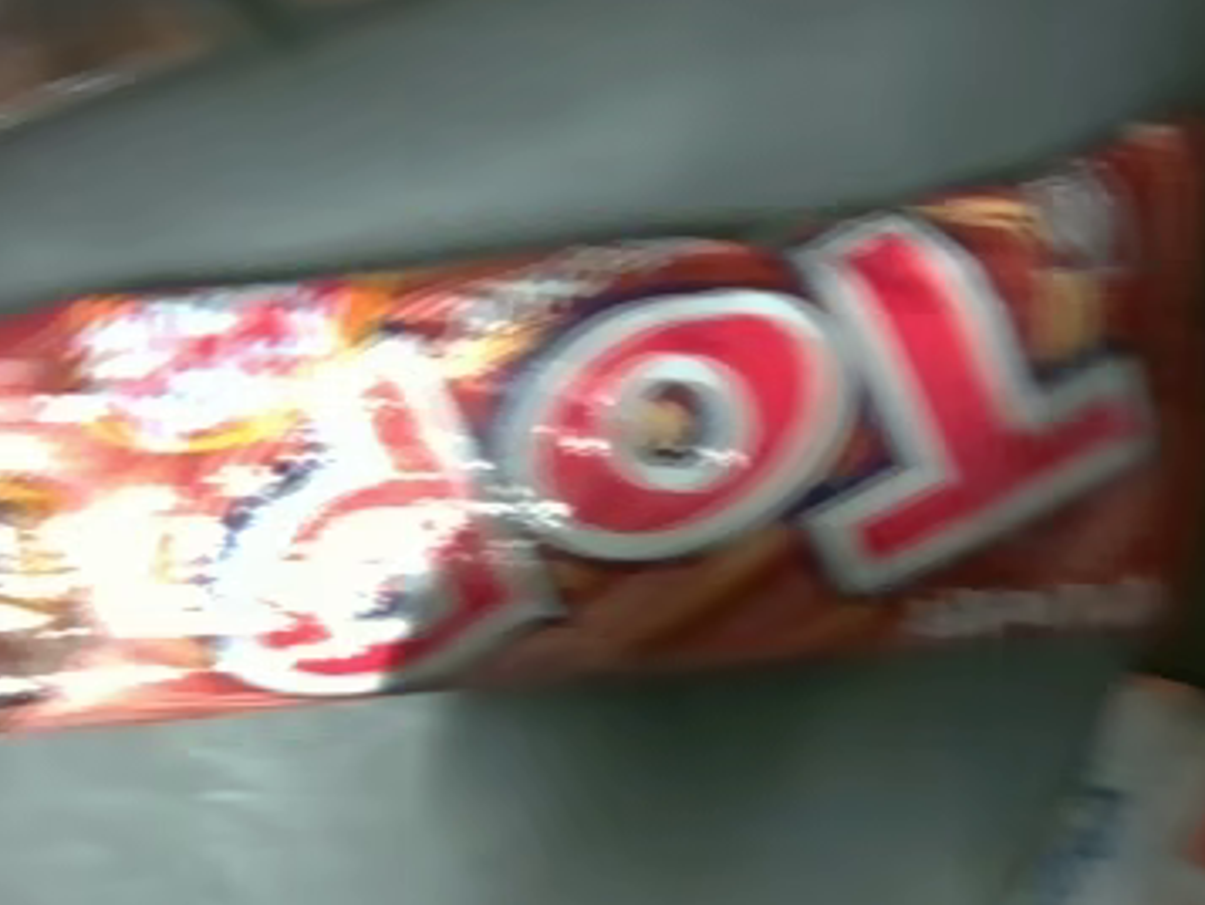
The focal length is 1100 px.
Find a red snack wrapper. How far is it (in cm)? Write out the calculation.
Position in the image: (663, 450)
Edges: (368, 278), (423, 686)
Apparent span = √((423 - 368)² + (686 - 278)²) = 412 px
Physical span ≈ 4.1 cm
Depth = focal length · physical span / apparent span = 1100 · 4.1 / 412 = 10.9 cm
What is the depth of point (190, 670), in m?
0.112
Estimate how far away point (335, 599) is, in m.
0.109
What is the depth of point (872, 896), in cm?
13.4
